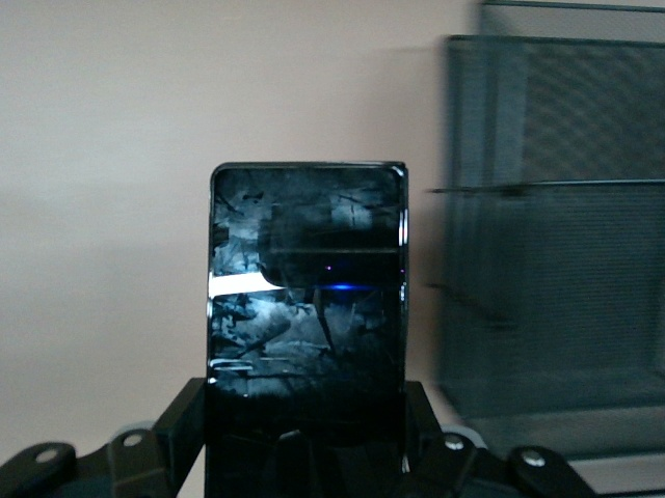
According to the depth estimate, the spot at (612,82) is 375 millimeters from the camera.
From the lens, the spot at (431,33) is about 355 millimeters away.
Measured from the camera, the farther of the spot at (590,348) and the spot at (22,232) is the spot at (590,348).
